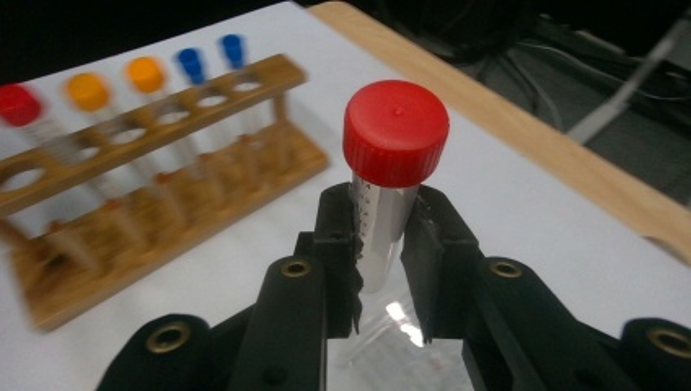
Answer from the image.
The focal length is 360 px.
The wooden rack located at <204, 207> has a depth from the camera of 28 centimetres.
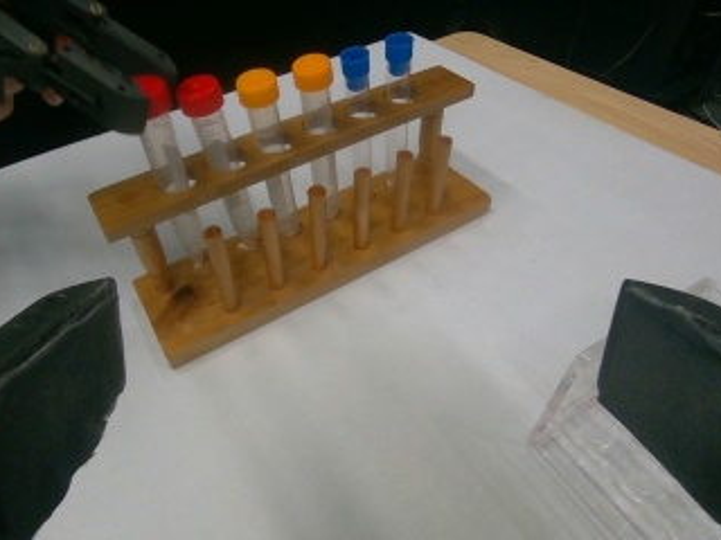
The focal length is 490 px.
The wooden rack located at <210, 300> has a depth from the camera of 29 centimetres.
